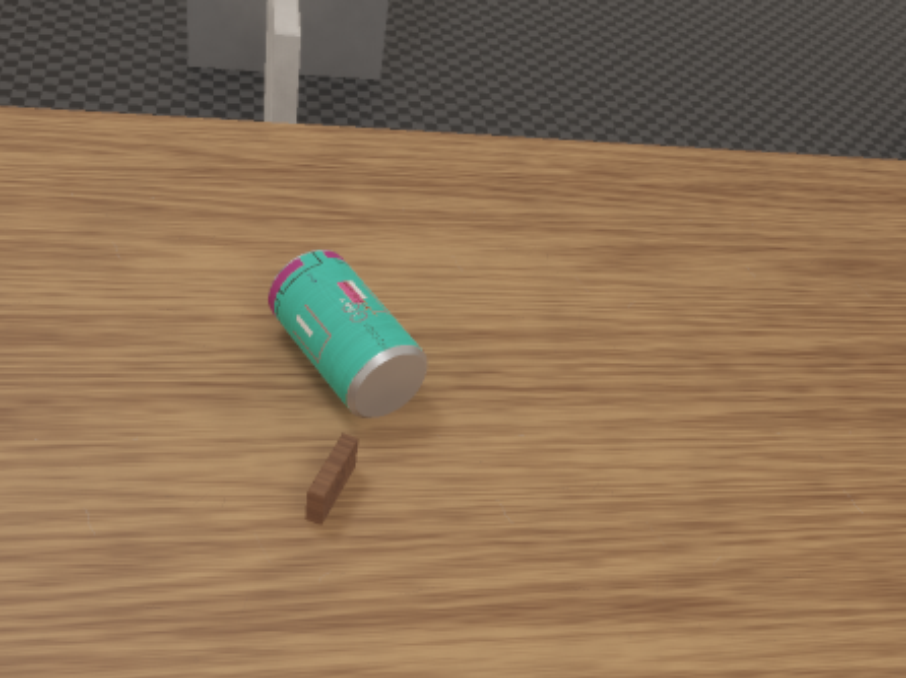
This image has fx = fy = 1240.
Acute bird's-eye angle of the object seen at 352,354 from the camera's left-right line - 56°
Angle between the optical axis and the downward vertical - 48°
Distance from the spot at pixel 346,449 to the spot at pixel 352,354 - 6.9 centimetres
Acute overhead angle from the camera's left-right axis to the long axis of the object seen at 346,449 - 70°
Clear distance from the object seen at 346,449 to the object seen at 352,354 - 3.0 centimetres
